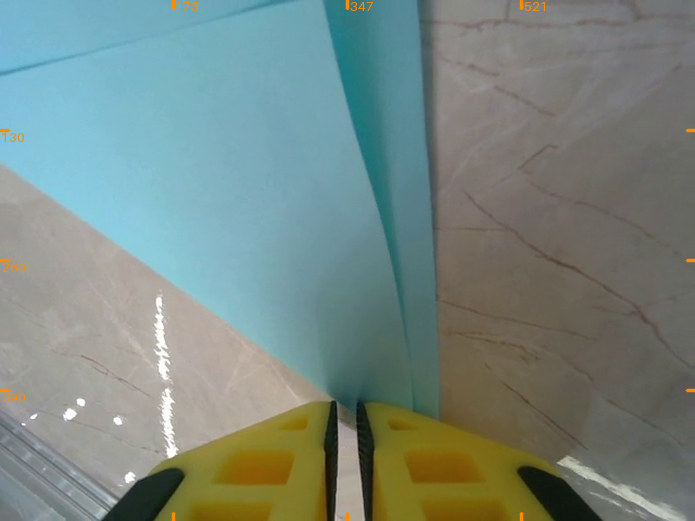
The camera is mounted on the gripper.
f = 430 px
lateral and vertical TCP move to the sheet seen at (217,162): 0.023 m to the left, 0.055 m up.
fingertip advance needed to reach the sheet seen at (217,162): 0.006 m.
